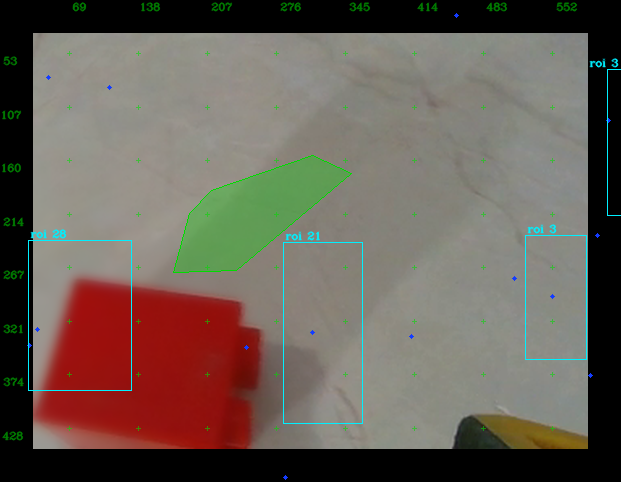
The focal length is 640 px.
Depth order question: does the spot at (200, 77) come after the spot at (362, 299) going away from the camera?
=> yes
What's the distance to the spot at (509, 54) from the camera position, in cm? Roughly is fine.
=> Seen from the camera, the spot at (509, 54) lies at a depth of 22 cm.
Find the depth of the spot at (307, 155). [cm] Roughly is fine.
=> The spot at (307, 155) is at a depth of 19 cm.
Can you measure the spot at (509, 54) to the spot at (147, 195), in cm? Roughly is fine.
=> The segment joining the spot at (509, 54) and the spot at (147, 195) has a length of 13 cm.
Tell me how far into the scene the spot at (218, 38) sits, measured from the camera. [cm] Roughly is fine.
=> The z-distance from the camera to the spot at (218, 38) is 21 cm.
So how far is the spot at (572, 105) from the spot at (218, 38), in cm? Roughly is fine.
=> The spot at (218, 38) lies at a distance from the spot at (572, 105) of about 11 cm.
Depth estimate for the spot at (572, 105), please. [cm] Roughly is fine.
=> The image puts the spot at (572, 105) at a depth of 21 cm.
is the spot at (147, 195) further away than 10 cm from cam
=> yes
